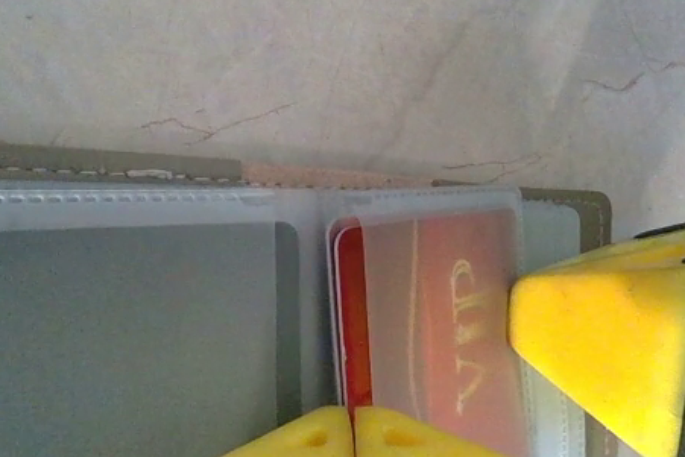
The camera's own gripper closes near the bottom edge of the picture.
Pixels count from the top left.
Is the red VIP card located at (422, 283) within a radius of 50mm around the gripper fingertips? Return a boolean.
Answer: true
